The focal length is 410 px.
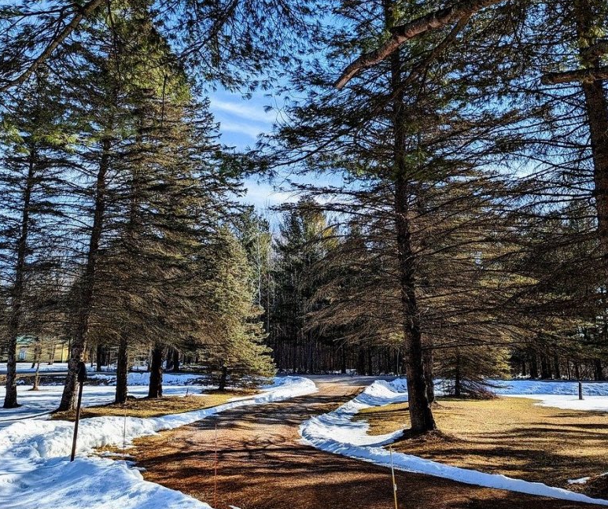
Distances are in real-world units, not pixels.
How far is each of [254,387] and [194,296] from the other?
12.6 m

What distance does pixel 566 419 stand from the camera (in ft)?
49.2

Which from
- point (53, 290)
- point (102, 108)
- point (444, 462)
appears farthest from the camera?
point (53, 290)

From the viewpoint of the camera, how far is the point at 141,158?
42.3 feet

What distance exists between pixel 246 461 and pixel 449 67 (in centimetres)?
722

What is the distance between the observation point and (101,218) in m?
12.8

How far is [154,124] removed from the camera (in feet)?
47.0

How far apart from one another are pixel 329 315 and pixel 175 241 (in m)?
6.18

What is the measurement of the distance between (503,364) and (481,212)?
1783 centimetres

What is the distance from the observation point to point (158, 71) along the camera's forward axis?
515 cm

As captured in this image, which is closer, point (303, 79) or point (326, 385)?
point (303, 79)

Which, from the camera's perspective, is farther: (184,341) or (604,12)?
(184,341)

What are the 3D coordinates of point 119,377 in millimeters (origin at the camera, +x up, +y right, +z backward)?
(-4857, -7299, -16145)

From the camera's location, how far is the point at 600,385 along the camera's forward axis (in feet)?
95.5

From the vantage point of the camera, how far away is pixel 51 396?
769 inches

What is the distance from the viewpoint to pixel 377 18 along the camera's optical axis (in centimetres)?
529

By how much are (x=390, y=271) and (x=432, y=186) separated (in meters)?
2.74

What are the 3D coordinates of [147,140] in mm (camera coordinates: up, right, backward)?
(4230, -5812, -15001)

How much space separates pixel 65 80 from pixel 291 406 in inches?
569

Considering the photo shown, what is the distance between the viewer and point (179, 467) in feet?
23.0

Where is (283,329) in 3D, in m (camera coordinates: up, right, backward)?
(-7.87, -2.19, -43.22)

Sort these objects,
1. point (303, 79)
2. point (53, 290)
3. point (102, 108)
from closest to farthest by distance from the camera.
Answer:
point (102, 108)
point (303, 79)
point (53, 290)

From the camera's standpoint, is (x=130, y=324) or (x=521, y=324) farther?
(x=130, y=324)
